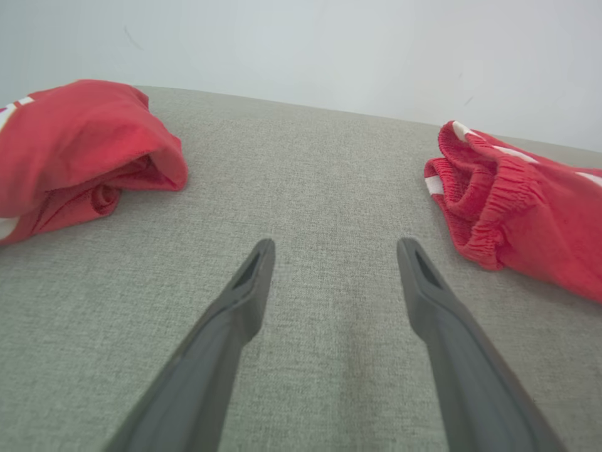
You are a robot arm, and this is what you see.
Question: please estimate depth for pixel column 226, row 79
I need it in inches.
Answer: 21.7

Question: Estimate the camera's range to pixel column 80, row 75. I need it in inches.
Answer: 22.3

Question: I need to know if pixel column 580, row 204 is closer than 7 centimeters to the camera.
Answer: no

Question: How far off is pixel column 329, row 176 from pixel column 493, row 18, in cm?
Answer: 46.1

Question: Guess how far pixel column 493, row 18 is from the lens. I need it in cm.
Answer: 45.9

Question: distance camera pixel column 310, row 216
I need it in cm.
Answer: 21.0

